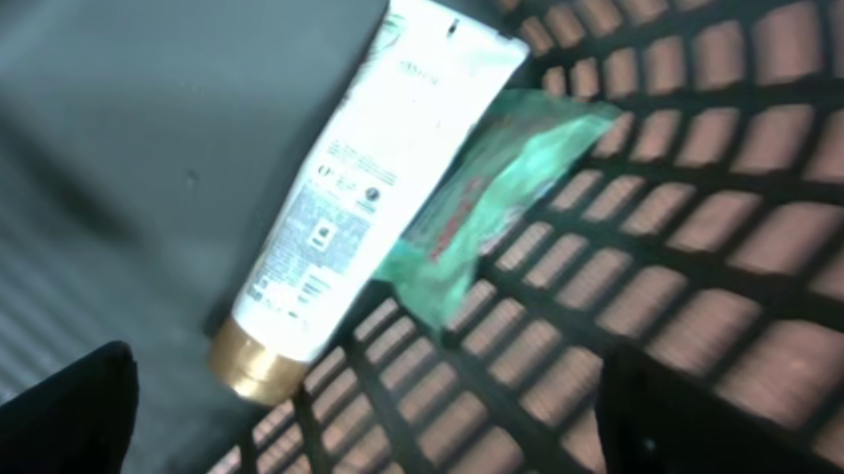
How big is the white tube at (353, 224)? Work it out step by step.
True span ≈ 18.9 cm
Opposite edges: (285, 356), (463, 17)
Span in pixels = √((463 − 285)² + (356 − 17)²) = 383 px
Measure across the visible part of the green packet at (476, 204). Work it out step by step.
True span ≈ 12.7 cm
Opposite edges: (399, 298), (564, 100)
Span in pixels = √((564 − 399)² + (298 − 100)²) = 258 px
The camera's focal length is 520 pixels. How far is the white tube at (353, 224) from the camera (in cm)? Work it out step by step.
Depth = focal length × true span / span in pixels = 520 × 18.9 / 383 = 25.7 cm
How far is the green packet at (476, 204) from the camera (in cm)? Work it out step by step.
Depth = focal length × true span / span in pixels = 520 × 12.7 / 258 = 25.6 cm
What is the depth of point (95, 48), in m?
0.260
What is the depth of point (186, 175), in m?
0.274
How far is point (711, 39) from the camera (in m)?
0.187
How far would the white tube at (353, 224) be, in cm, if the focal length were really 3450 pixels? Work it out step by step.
Depth = focal length × true span / span in pixels = 3450 × 18.9 / 383 = 170.2 cm
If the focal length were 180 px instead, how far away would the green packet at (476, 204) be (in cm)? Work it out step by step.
Depth = focal length × true span / span in pixels = 180 × 12.7 / 258 = 8.9 cm
